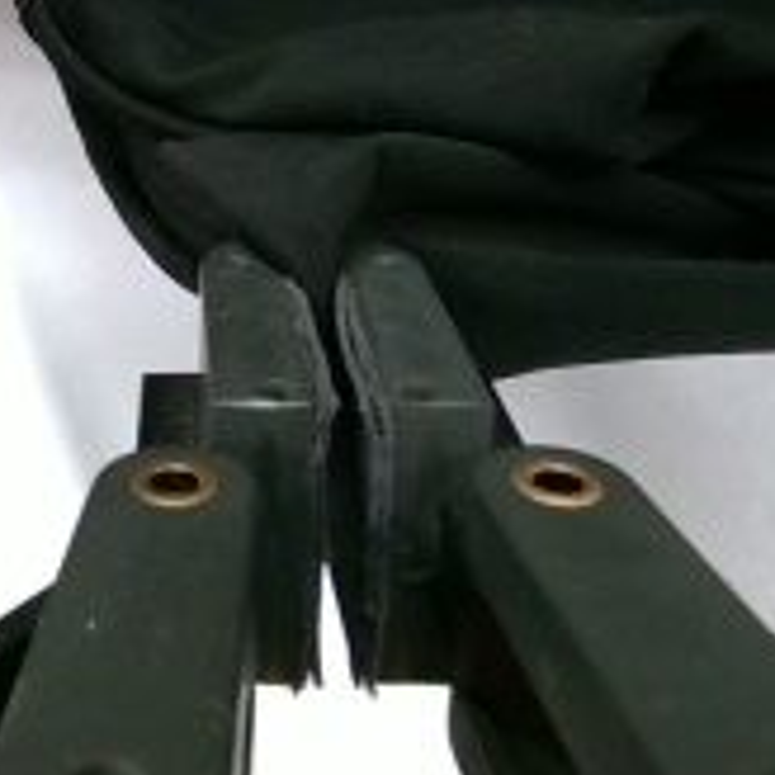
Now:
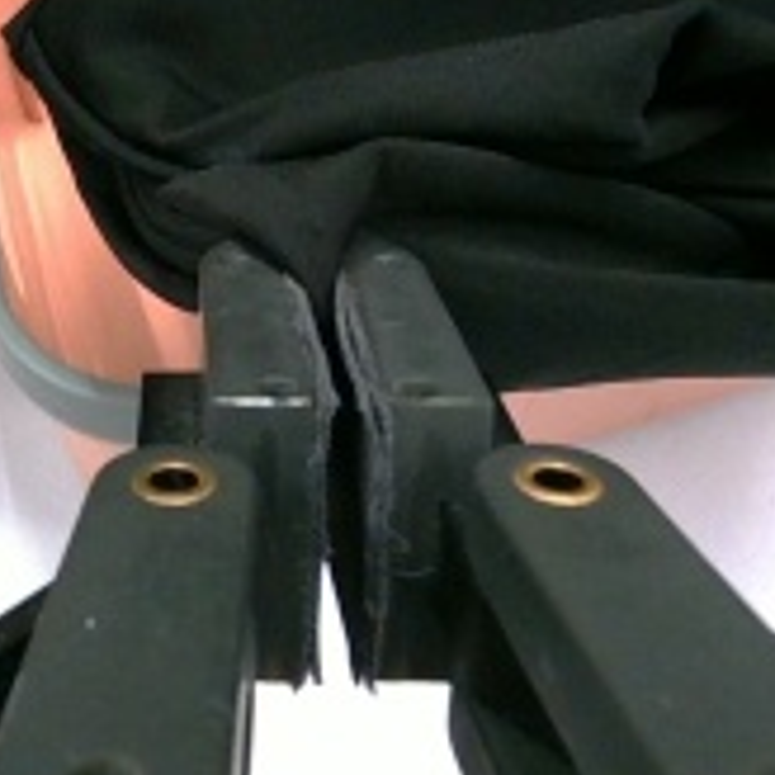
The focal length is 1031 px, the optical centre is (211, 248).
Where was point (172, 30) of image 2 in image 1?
moved
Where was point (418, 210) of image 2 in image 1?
moved
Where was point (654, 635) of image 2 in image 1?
on the gripper
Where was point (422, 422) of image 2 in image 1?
on the gripper
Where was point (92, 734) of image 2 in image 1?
on the gripper
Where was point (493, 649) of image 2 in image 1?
on the gripper
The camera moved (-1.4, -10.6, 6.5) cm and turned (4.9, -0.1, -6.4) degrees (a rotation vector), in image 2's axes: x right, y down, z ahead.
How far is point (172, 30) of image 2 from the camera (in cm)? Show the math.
Same point in image 1: it moved, so can't triangulate
Depth ≈ 14.5 cm
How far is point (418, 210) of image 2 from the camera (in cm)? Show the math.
Same point in image 1: it moved, so can't triangulate
Depth ≈ 12.2 cm
